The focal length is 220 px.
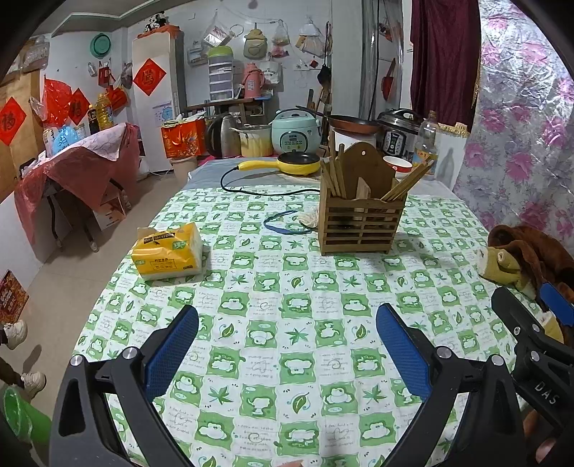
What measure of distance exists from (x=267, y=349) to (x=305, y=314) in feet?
0.252

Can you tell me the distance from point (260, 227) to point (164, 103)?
2231mm

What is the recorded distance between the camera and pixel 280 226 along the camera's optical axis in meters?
0.471

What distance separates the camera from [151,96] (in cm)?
159.4

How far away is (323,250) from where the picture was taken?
1.317 ft

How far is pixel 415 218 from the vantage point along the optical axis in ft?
1.663

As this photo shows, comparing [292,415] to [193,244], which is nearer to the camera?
[292,415]

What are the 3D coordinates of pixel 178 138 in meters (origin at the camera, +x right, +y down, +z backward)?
(-0.967, -0.930, -1.604)

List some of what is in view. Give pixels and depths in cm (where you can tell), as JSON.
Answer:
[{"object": "slatted wooden utensil holder", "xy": [361, 221], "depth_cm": 36.6}, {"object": "blue band", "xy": [287, 223]}, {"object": "yellow tissue pack", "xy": [166, 251], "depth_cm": 32.9}, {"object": "yellow pan", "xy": [287, 163], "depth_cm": 69.1}]

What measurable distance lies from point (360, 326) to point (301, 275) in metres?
0.129

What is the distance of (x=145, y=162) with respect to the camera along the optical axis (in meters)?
2.115

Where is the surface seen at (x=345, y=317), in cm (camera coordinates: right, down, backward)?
(8.4, 10.6, -30.5)

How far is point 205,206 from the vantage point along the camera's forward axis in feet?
1.801

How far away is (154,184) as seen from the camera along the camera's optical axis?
1.999 metres

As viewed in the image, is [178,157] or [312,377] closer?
[312,377]

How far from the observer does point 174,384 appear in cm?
21.3

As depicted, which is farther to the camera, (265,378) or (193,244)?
(193,244)

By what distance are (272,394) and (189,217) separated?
445mm
